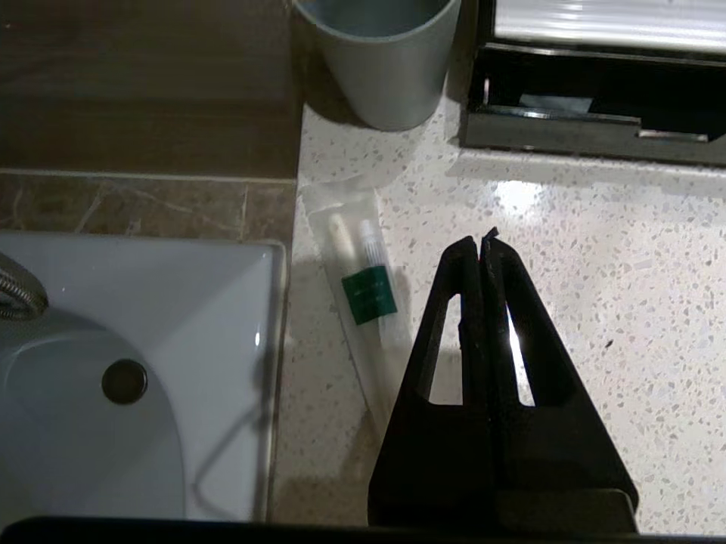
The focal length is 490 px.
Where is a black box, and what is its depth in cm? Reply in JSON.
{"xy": [671, 128], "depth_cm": 26.3}
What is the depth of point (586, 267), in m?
0.29
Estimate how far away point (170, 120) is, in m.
0.39
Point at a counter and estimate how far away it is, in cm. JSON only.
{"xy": [634, 316], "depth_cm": 28.9}
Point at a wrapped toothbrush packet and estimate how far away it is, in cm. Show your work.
Location: (365, 295)
Opposite edges: (338, 315), (399, 298)
Span in the image = sqrt((399 - 338)^2 + (315 - 298)^2) = 63 px
Real span: about 3.6 cm
Distance = focal length * real span / span in the image = 490 * 3.6 / 63 = 28.0 cm
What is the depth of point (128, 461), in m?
0.87
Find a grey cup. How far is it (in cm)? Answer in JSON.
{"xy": [377, 61], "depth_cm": 20.5}
